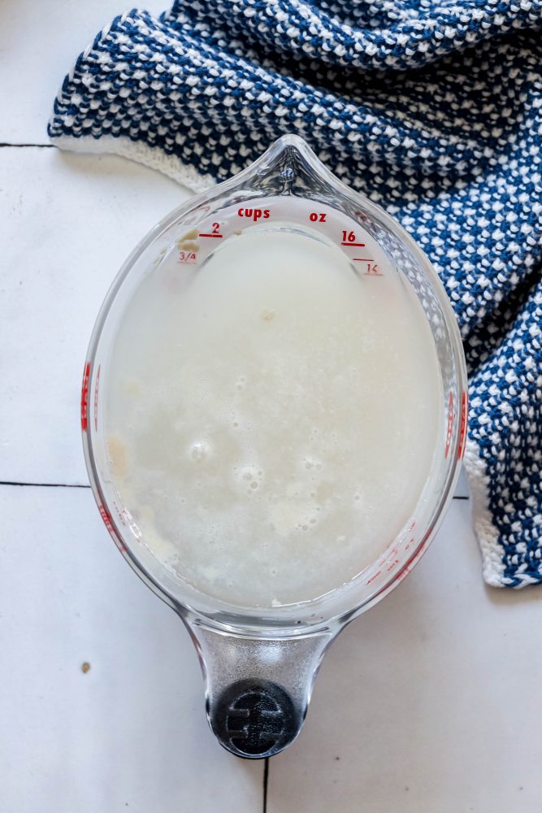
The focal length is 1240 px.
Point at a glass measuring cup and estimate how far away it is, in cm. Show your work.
Position in the image: (305, 628)
Opposite edges: (257, 755), (291, 136)
Span in the image = √((291 − 257)² + (755 − 136)²) = 620 px
Actual span ≈ 17.3 cm
Depth = focal length × actual span / span in the image = 1240 × 17.3 / 620 = 34.6 cm
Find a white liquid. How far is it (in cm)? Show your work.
Position in the image: (271, 419)
Opposite edges: (244, 604), (300, 236)
Span in the image = √((300 − 244)² + (604 − 236)²) = 372 px
Actual span ≈ 10.4 cm
Depth = focal length × actual span / span in the image = 1240 × 10.4 / 372 = 34.7 cm
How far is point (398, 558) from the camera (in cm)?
34.6
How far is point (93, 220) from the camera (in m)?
0.39
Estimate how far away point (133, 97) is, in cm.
38.5
